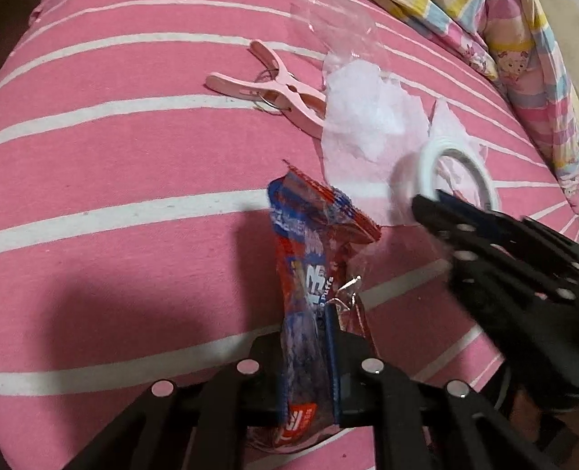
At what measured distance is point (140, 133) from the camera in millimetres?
125

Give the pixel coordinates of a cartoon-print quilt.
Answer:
[468, 10]

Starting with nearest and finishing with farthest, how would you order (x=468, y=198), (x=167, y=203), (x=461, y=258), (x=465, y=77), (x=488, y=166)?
(x=461, y=258)
(x=167, y=203)
(x=468, y=198)
(x=488, y=166)
(x=465, y=77)

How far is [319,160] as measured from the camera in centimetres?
16.8

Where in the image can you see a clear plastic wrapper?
[335,19]

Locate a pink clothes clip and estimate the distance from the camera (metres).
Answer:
(272,89), 0.156 metres

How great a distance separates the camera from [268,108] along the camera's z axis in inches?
6.46

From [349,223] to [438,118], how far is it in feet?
0.729

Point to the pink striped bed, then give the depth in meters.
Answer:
(109, 166), 0.114 meters

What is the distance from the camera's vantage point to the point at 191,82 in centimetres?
14.6

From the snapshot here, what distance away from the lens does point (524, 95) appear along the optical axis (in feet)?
1.633

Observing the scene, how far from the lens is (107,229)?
0.106 metres

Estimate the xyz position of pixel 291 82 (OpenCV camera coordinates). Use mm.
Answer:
(0, -101, 165)

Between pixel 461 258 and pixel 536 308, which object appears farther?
pixel 461 258

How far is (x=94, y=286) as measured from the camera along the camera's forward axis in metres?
0.097

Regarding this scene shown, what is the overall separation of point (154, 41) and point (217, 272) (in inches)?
6.63

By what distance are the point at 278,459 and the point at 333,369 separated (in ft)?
0.272

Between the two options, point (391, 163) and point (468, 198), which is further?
point (468, 198)

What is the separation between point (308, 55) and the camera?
0.201 m

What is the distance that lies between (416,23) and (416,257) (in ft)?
1.585

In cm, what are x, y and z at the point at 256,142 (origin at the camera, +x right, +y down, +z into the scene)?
(-1.9, -5.3, 15.2)
